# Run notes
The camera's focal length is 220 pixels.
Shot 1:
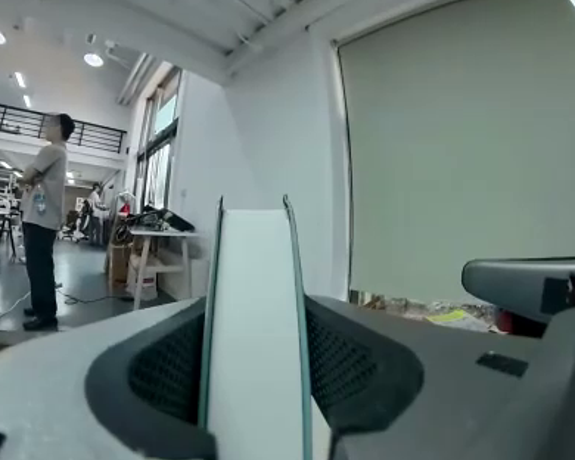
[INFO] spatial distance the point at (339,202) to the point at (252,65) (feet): 5
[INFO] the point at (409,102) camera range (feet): 4
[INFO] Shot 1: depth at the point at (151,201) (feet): 14
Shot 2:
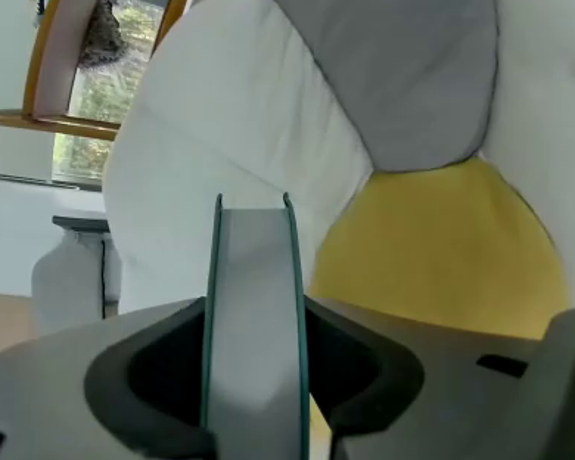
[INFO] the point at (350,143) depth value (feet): 1
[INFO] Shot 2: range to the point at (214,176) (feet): 1
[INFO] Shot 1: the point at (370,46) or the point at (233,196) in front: point at (370,46)
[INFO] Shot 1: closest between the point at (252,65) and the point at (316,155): point at (316,155)
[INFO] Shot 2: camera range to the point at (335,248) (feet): 1
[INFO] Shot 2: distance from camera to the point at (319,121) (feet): 1
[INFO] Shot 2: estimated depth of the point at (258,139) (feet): 1
